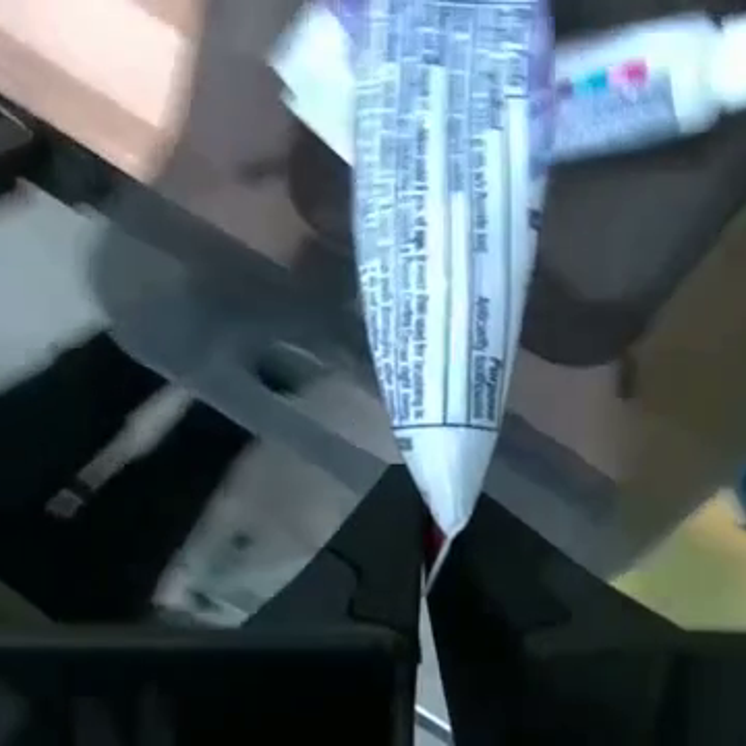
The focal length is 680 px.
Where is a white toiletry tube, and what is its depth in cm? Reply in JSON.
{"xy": [450, 59], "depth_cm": 8.8}
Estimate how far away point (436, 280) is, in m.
0.08
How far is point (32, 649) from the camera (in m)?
0.04
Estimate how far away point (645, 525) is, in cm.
14.0
